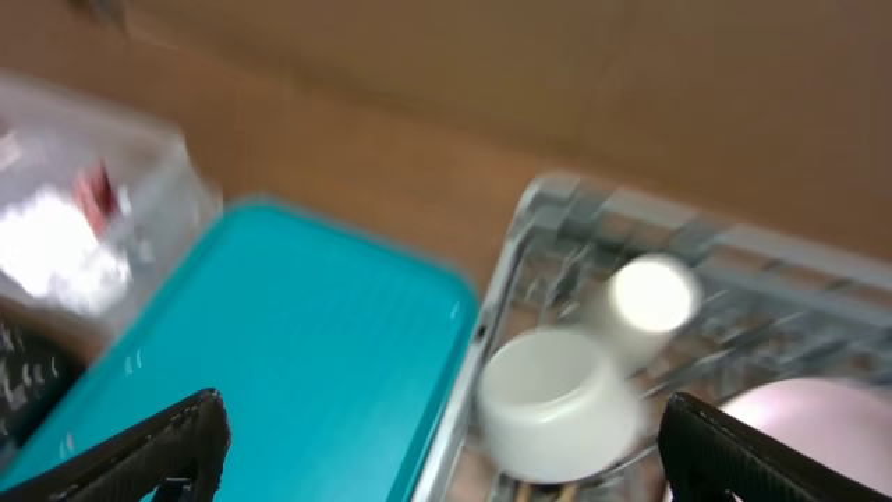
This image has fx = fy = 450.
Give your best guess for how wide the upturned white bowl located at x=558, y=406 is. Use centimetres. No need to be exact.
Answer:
Approx. 11 centimetres
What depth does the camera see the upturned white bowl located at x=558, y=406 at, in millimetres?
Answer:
Approx. 280 millimetres
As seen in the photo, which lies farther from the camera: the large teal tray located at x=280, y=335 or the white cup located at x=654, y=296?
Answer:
The large teal tray
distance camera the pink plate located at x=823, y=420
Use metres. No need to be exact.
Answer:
Approx. 0.27 metres
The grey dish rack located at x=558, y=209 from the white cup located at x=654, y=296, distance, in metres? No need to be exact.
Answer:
Approx. 0.12 metres
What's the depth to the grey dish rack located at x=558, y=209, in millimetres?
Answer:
Approx. 410 millimetres
